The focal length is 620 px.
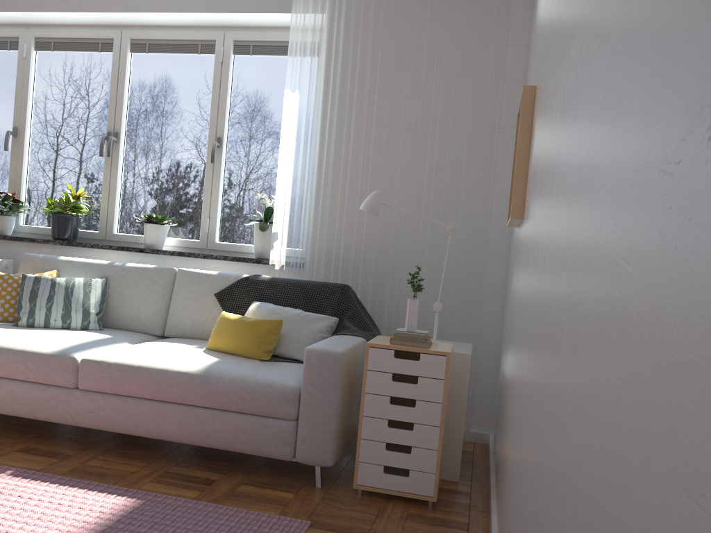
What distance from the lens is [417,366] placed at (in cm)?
251

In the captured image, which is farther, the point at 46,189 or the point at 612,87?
the point at 46,189

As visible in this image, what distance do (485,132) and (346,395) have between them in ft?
5.65

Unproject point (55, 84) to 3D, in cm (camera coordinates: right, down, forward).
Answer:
(-214, -138, 439)

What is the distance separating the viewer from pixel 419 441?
2.51 meters

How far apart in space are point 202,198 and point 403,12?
1.76 meters

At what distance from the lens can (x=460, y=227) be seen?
3.51 m

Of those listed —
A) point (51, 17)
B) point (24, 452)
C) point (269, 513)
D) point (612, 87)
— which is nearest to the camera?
point (612, 87)

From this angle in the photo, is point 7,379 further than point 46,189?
No

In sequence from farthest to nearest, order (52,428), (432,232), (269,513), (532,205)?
(432,232) > (52,428) > (269,513) > (532,205)

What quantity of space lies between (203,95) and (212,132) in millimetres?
281

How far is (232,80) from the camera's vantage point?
4.11 meters

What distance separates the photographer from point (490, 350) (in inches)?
139

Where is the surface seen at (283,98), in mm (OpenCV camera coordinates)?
(-471, -1170, 4037)

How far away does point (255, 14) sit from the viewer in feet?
12.5

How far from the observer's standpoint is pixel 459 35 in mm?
3486

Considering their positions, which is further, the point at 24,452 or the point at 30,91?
the point at 30,91

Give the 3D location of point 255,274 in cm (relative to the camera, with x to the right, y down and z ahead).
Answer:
(-62, -2, 382)

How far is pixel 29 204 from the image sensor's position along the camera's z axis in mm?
4443

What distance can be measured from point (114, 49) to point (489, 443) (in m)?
3.56

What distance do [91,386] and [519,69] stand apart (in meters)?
2.79

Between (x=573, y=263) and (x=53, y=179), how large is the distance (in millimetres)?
4338

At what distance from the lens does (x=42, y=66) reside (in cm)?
441
